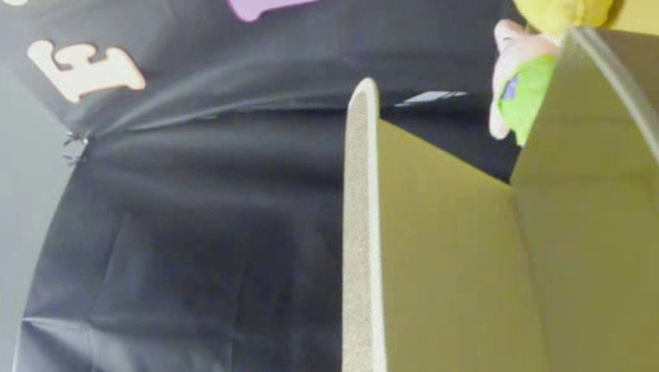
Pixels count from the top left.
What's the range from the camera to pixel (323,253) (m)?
Pixel (323,253) sits about 0.875 m away.
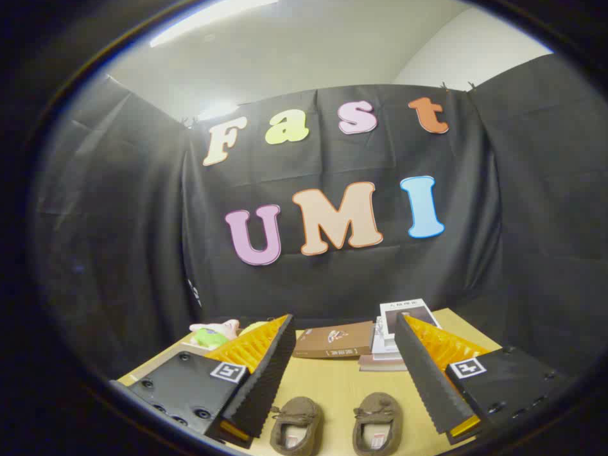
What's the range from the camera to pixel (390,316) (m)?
Pixel (390,316) sits about 0.590 m away.
